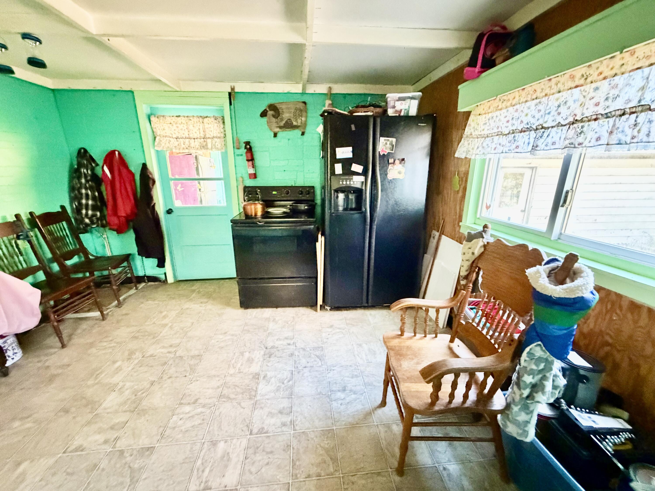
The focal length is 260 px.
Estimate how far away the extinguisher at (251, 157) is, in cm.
287.1
